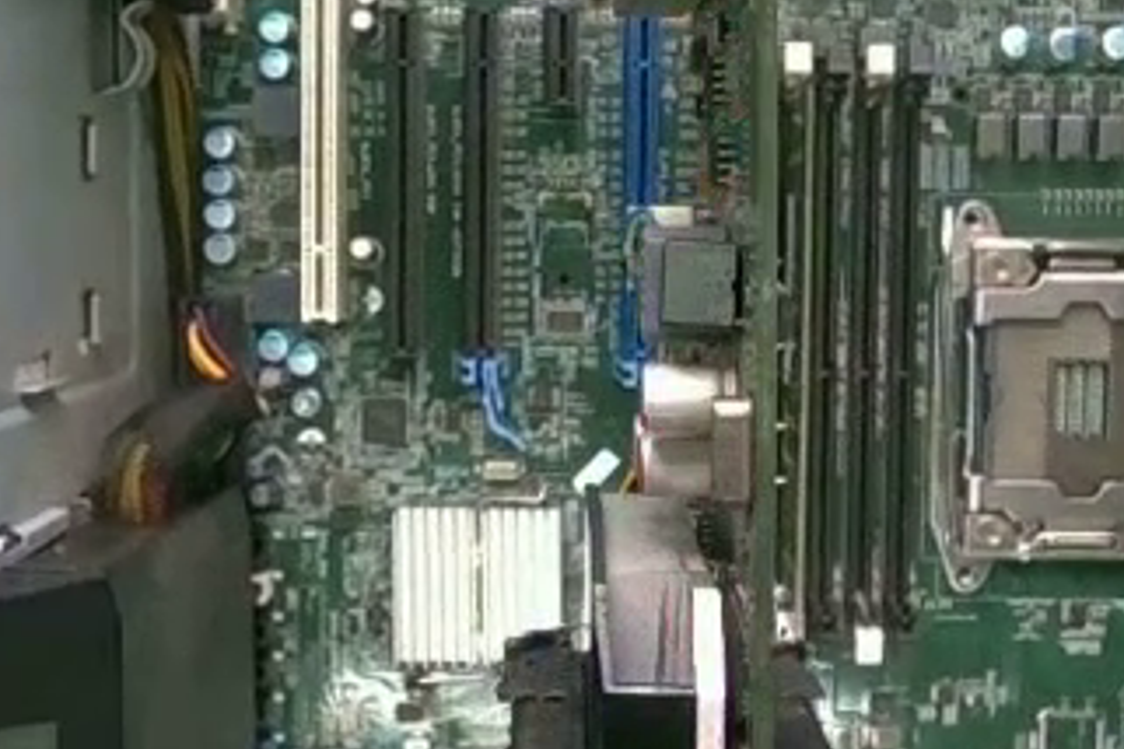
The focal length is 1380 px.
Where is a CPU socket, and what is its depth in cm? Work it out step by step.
Pixel: (1076, 362)
Endpoints: (1076, 243), (1076, 561)
Apparent span = 561 - 243 = 318 px
Real span ~ 8.3 cm
Distance = focal length * real span / apparent span = 1380 * 8.3 / 318 = 36.0 cm
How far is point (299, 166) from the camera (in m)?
0.360
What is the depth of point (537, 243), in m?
0.361
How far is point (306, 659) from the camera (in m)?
0.367
